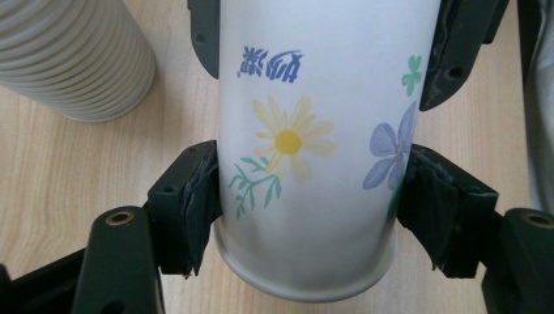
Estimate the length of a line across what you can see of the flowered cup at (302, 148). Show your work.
Real size: about 5.2 cm
Edge pixels: (219, 147), (408, 151)
Size in the image = sqrt((408 - 219)^2 + (151 - 147)^2) = 189 px
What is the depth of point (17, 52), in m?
0.105
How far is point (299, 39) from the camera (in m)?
0.059
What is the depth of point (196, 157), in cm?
8.9
